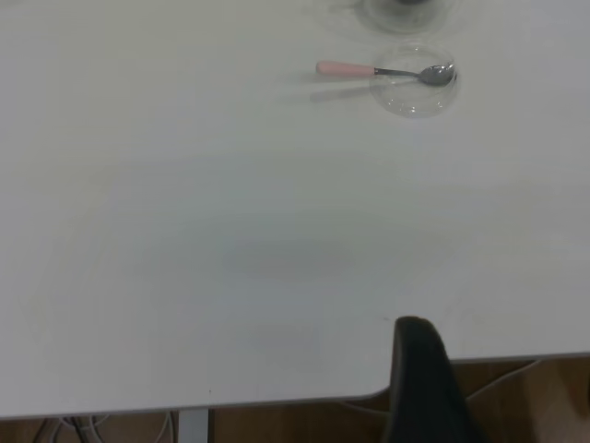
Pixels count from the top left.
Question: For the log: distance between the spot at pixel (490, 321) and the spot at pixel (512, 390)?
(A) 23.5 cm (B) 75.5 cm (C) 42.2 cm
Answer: (B)

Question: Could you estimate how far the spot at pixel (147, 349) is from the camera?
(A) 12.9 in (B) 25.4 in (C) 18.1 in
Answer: (C)

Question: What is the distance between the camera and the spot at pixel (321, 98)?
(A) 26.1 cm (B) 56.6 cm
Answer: (B)

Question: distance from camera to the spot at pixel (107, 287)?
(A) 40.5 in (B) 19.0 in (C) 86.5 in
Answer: (B)

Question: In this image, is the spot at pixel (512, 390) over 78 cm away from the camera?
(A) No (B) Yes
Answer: (B)

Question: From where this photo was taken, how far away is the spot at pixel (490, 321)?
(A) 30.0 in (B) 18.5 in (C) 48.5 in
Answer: (B)

